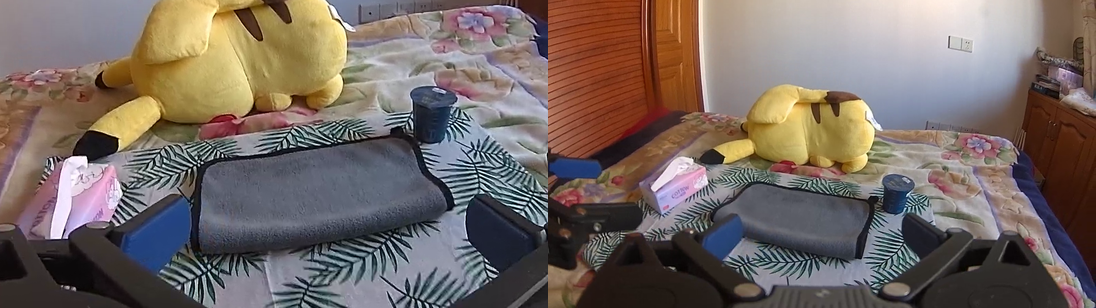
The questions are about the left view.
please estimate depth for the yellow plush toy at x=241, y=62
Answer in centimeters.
It's about 70.6cm away.

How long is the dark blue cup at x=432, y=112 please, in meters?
0.084m, roughly.

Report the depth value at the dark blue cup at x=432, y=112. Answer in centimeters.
Somewhere near 58.9cm.

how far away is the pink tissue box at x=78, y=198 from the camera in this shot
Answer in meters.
I'd say 0.414m.

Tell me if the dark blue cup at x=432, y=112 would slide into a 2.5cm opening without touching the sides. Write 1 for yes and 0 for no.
0

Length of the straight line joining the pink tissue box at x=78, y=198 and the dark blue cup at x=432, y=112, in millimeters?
Somewhere around 470mm.

